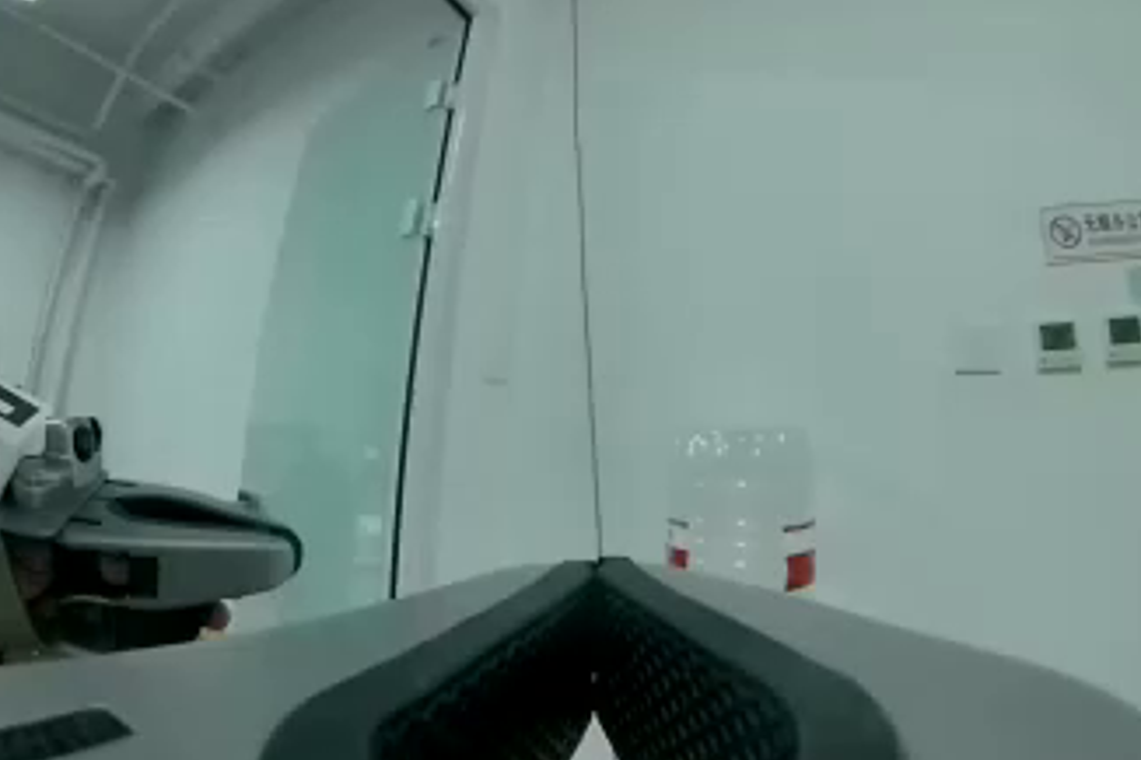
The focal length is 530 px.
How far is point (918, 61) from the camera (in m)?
1.019
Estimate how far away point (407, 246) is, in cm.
114.1
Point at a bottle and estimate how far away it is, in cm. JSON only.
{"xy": [743, 513], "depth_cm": 73.9}
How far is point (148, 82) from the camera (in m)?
2.671
